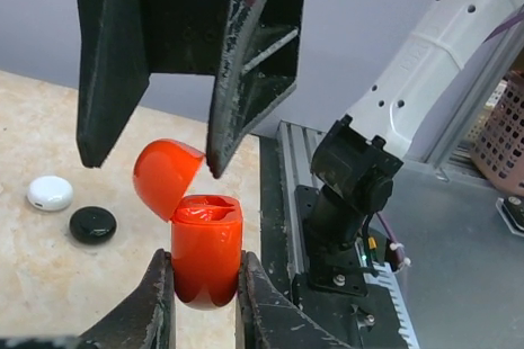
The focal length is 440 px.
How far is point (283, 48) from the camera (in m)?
0.181
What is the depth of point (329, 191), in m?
0.516
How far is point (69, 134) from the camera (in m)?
0.617
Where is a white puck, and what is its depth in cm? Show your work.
Position in the image: (50, 193)
Endpoints: (27, 193), (72, 193)
Size in the image = 72 - 27 = 45 px
Physical size ~ 4.7 cm
Distance = focal length * physical size / size in the image = 440 * 4.7 / 45 = 46.0 cm
